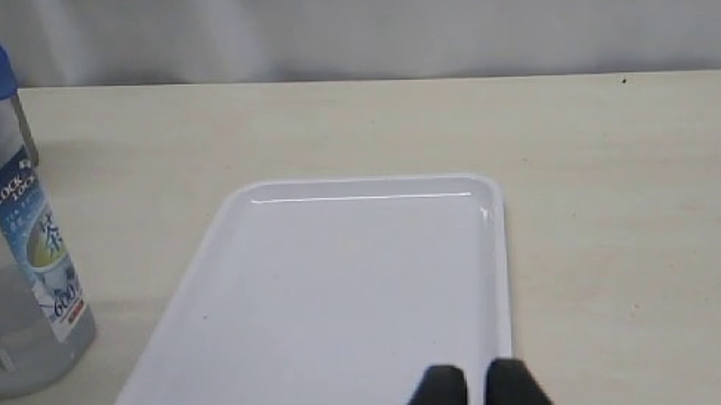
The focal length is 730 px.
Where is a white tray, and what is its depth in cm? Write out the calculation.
Location: (324, 290)
Edges: (151, 339), (510, 326)
Size in pixels = sqrt((510 - 151)^2 + (339 - 326)^2) = 359 px
Actual size: about 19.4 cm
Depth = focal length * actual size / size in pixels = 730 * 19.4 / 359 = 39.4 cm
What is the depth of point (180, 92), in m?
0.688
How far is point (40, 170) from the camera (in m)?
0.569
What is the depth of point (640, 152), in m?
0.560
